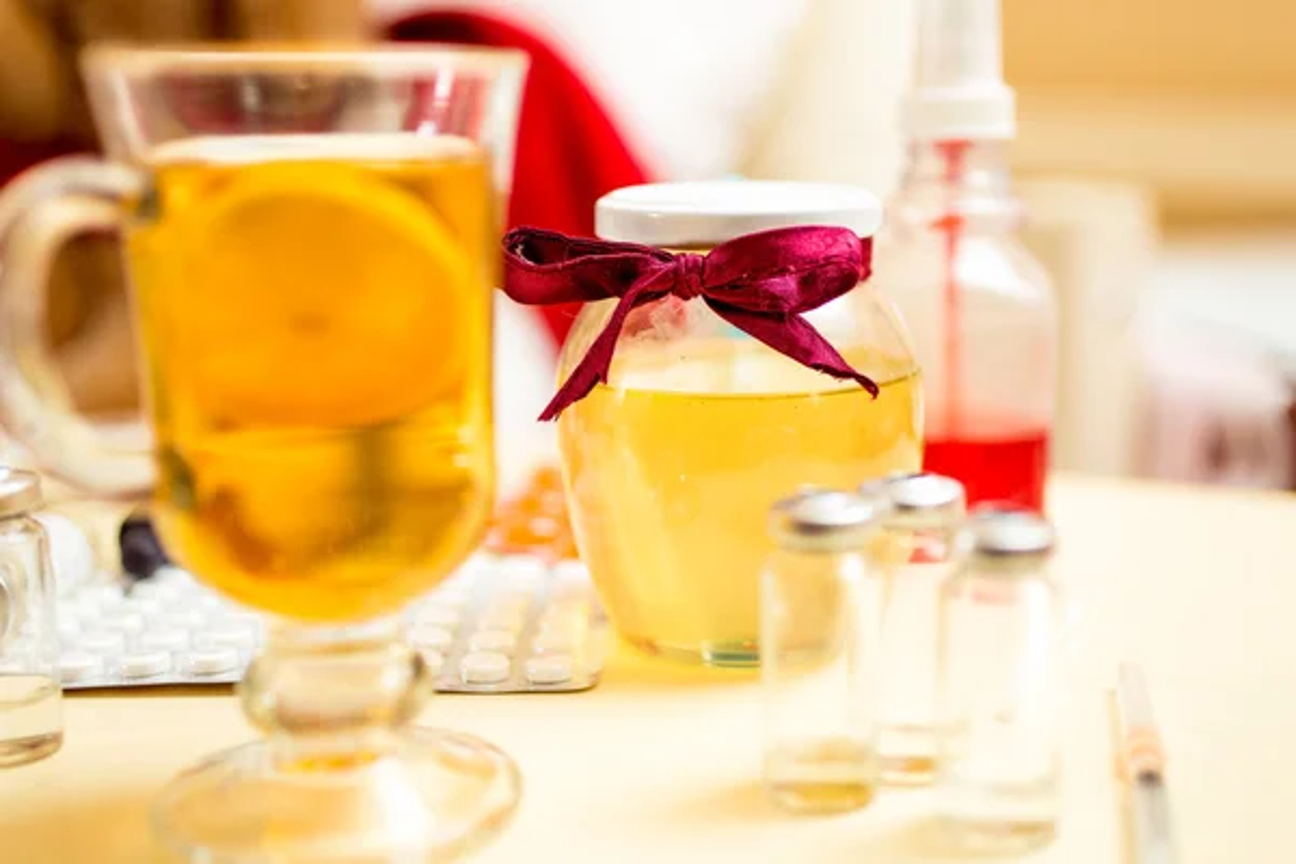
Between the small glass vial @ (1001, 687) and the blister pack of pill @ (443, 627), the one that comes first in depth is the small glass vial.
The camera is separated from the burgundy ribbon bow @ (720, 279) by 49.8 cm.
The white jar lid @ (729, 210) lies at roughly 50.5 cm from the camera.
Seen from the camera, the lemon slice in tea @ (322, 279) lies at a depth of 43.7 cm.
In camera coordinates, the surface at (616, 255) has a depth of 51.0 cm.
